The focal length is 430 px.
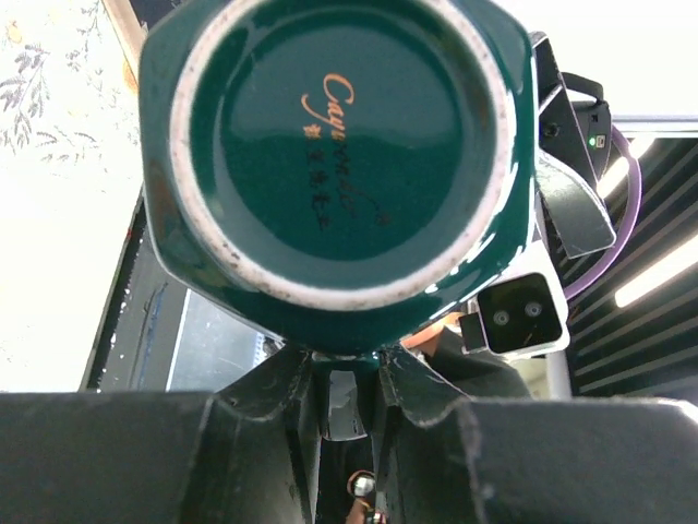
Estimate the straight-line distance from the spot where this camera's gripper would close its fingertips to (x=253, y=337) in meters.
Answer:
0.73

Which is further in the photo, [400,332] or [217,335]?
[217,335]

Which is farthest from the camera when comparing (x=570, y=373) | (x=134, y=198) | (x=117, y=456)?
(x=570, y=373)

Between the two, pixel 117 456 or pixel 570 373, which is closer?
pixel 117 456

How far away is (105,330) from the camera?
15.51 inches

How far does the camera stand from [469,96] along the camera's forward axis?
0.08m

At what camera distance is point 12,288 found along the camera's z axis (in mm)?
294

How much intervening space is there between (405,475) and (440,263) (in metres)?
0.04

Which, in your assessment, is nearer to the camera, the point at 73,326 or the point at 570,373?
the point at 73,326

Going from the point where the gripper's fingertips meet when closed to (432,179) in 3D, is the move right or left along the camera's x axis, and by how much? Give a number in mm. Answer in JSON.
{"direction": "right", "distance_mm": 18}

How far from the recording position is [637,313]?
8.415ft

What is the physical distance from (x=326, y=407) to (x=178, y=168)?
0.220ft

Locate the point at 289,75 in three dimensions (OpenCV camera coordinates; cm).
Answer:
(-1.2, -3.7, 8.3)

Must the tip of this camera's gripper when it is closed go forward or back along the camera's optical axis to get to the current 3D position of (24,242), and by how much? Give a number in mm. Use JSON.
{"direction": "forward", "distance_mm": 154}

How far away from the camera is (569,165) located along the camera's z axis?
0.628 ft

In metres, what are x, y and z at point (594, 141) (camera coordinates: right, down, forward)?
(0.145, -0.074, 0.249)

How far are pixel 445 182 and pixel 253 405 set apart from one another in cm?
5.5

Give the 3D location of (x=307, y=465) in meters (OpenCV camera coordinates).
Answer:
(-0.010, 0.044, 0.092)

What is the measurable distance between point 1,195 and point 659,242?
2918mm

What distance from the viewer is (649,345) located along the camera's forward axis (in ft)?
8.21

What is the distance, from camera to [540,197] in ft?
0.62

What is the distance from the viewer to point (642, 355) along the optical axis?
8.399ft

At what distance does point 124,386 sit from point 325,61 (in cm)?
43.9

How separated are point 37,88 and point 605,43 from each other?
980mm

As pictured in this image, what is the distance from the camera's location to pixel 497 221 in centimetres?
8.4

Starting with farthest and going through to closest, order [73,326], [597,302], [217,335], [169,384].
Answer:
[597,302]
[217,335]
[169,384]
[73,326]

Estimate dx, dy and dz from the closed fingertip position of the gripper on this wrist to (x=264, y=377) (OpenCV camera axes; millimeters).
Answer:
(-16, 3, -62)
